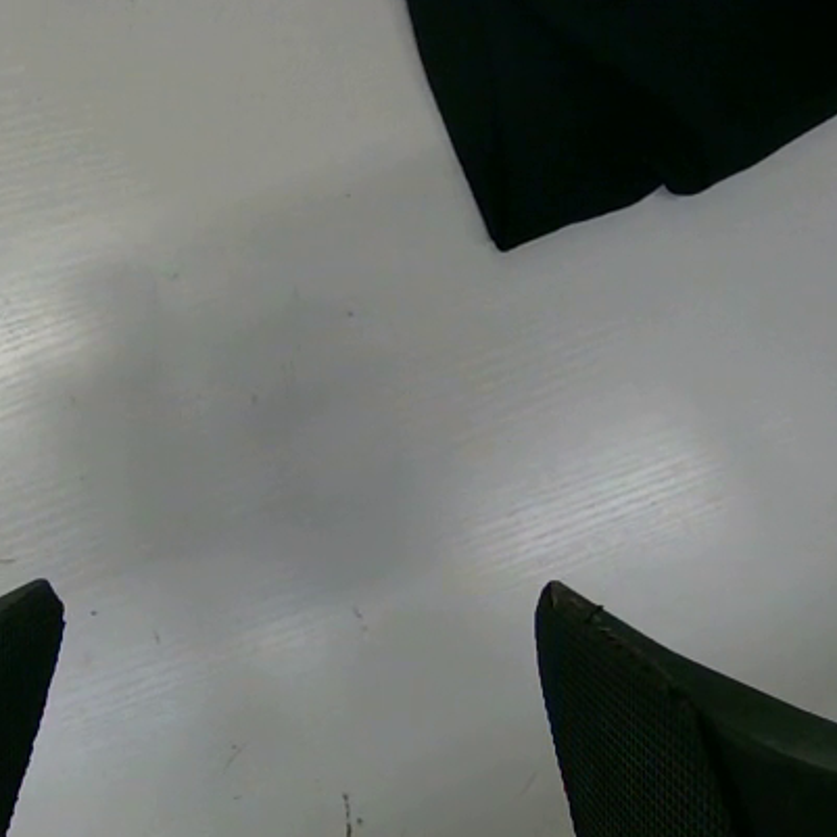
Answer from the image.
Q: The fabric at x=583, y=103 sideways from the fingers: how far, in centimetres? Return JSON. Count right as positive.
A: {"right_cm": 10.5}
Q: What's the depth of the fabric at x=583, y=103 in this frame, in centimetres? Return JSON.
A: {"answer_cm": 31.9}
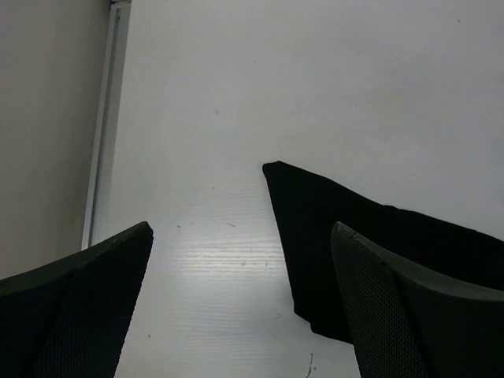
Q: The fabric at x=309, y=201 sideways from the fingers: how far, in centimetres? Return JSON. Count right as positive.
A: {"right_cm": 7.9}
Q: What's the depth of the fabric at x=309, y=201 in this frame, in centimetres? Return JSON.
A: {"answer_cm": 40.4}
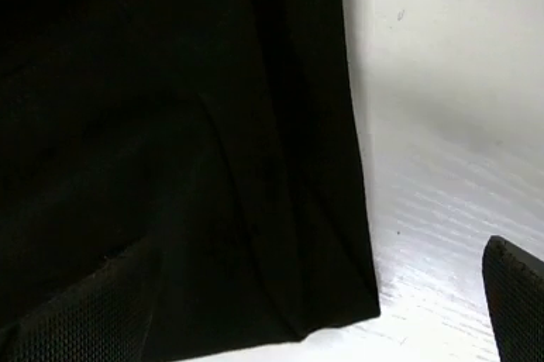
Q: The fabric at x=114, y=72 sideways from the fingers: how far, in centimetres? Return JSON. Count right as positive.
A: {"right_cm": -6.5}
Q: What's the depth of the fabric at x=114, y=72 in this frame, in centimetres? Return JSON.
A: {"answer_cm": 17.0}
